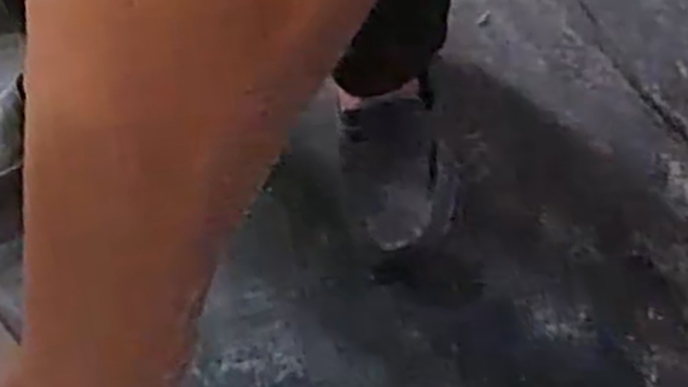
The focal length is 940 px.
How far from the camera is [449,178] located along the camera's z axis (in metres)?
0.841

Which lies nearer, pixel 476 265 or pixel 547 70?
pixel 476 265

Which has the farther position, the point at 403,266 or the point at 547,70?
the point at 547,70

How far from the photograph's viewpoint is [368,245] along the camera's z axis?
834mm

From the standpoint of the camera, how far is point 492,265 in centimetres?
83.9

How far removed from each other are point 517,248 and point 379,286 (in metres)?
0.131

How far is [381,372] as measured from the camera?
802 millimetres

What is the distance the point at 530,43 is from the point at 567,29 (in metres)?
0.039

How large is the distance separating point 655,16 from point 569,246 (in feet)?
0.864

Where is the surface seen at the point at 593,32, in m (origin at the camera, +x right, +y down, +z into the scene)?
(0.250, -0.162, 0.925)

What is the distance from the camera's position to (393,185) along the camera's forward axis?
0.835 meters

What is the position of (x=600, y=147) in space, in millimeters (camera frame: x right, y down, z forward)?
(246, -44, 885)

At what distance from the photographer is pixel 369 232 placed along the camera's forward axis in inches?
32.78

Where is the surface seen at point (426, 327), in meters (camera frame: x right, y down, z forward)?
(0.073, 0.118, 0.822)

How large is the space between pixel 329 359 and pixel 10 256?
0.306 m

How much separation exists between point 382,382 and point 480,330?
9.8 centimetres

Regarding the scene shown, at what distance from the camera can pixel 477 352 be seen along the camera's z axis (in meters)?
0.816

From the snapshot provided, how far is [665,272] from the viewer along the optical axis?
823 mm

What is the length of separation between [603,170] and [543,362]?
0.197 m

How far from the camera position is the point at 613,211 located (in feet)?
2.802
